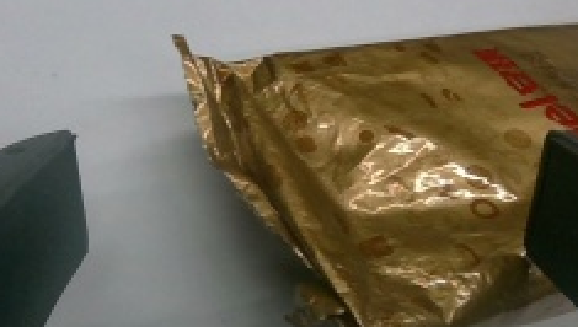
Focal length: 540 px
Between pixel x=340, y=15 and pixel x=350, y=234, what's closest to the camera?
Options: pixel x=340, y=15 | pixel x=350, y=234
Answer: pixel x=350, y=234
Can you tell if pixel x=488, y=256 is more than 0.04 m away from the camera?
Options: No | Yes
Answer: Yes
Taking depth into account, what's the distance between pixel x=488, y=256 and pixel x=350, y=234?
Options: 0.041 m | 0.024 m | 0.070 m
Answer: 0.024 m
Say whether pixel x=362, y=239 sits closer to the lens than pixel x=141, y=104 does.
Options: No | Yes
Answer: Yes
